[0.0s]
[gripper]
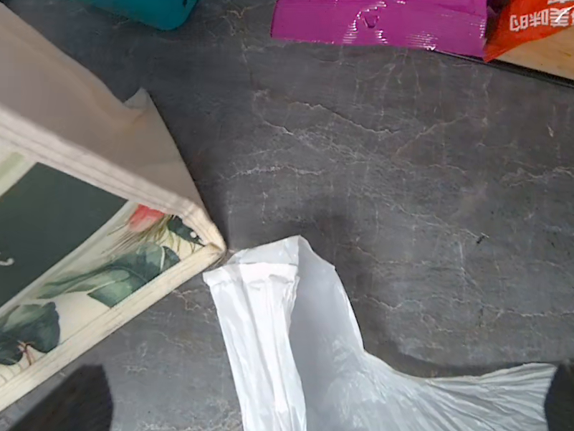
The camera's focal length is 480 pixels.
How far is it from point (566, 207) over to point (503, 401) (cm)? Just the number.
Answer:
10.3
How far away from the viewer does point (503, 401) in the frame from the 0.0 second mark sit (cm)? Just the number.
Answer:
26.1
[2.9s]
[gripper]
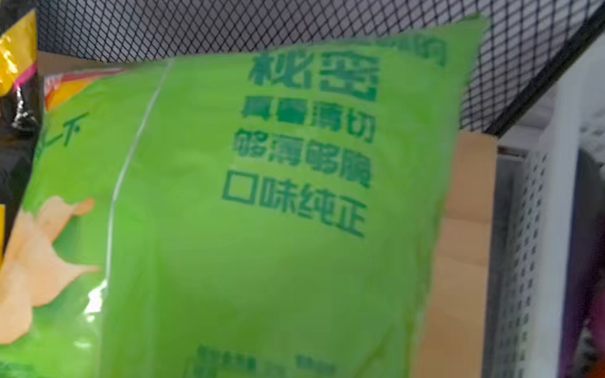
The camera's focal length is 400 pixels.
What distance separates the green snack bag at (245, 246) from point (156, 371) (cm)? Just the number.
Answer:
3.0
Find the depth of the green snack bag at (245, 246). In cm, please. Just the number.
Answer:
8.2
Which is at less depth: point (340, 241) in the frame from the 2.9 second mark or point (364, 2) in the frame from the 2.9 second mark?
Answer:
point (340, 241) in the frame from the 2.9 second mark
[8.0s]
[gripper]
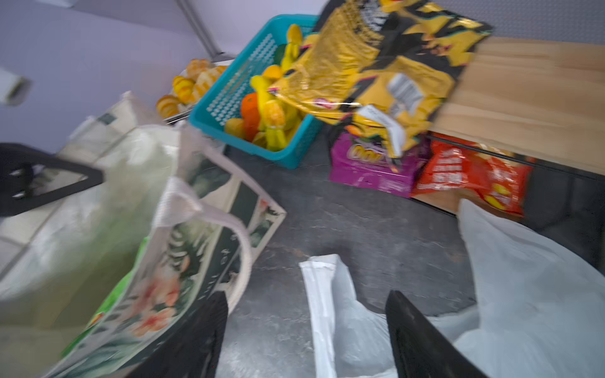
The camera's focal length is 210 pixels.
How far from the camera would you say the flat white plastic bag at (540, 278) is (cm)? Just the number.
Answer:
24.7
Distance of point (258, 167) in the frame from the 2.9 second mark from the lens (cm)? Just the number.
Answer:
8.6
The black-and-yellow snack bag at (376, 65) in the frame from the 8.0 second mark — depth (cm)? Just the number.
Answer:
22.2
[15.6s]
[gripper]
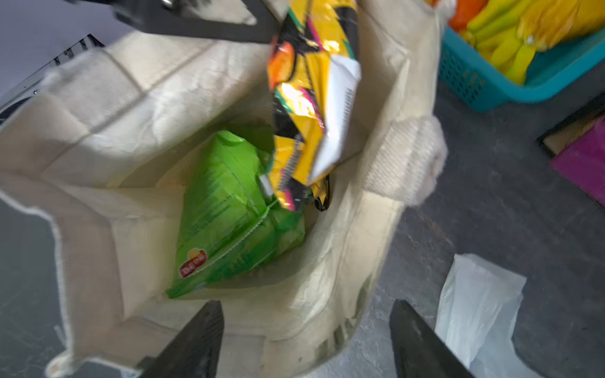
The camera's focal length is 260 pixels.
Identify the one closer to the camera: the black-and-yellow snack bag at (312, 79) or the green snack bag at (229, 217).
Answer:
black-and-yellow snack bag
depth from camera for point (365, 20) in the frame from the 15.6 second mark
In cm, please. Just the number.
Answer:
15.5
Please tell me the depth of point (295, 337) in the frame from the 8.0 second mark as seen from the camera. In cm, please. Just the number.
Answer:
31.8
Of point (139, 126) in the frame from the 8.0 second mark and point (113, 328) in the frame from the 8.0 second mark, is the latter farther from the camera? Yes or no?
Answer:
no
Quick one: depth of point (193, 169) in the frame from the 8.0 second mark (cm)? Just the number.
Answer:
20.7
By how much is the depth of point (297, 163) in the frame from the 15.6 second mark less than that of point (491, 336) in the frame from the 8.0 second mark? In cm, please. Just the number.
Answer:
8.8
